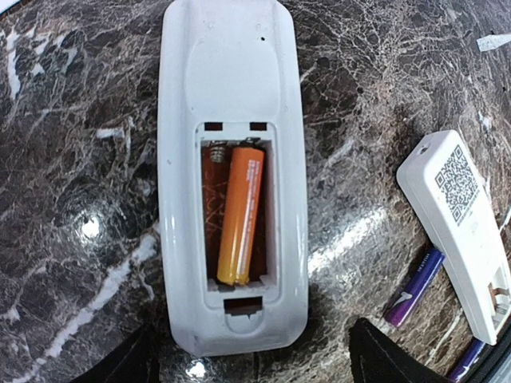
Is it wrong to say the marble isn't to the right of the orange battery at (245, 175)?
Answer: yes
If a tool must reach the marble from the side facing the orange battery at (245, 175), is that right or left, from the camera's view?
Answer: left
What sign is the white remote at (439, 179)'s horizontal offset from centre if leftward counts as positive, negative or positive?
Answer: negative
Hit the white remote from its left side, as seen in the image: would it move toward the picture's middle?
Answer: no
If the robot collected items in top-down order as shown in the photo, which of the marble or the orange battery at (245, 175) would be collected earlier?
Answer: the marble
